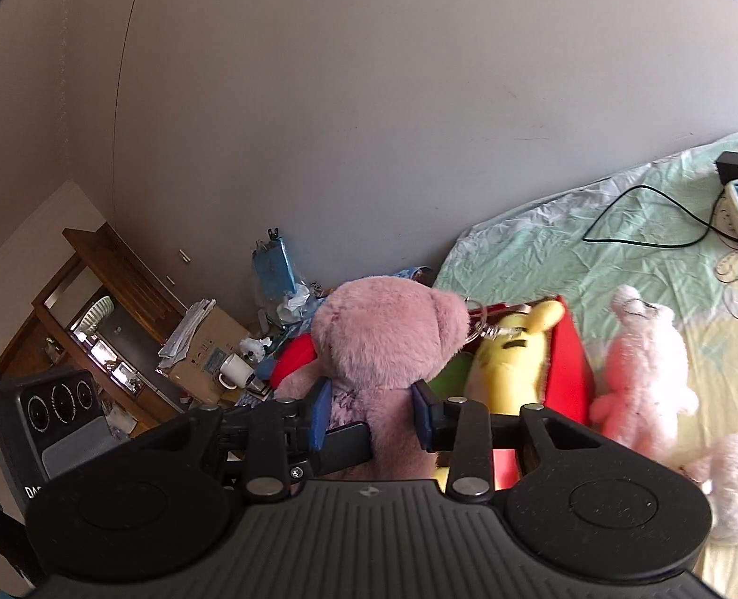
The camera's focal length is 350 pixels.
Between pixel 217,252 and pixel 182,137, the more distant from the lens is pixel 217,252.
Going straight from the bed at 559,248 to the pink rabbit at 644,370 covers thirty-three centimetres.
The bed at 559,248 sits fifty centimetres from the camera.
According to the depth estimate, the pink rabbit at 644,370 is twenty-one centimetres from the camera.
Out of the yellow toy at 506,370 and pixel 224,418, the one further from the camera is the yellow toy at 506,370.
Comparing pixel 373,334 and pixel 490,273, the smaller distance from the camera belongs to pixel 373,334.
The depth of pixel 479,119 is fifty-eight centimetres.
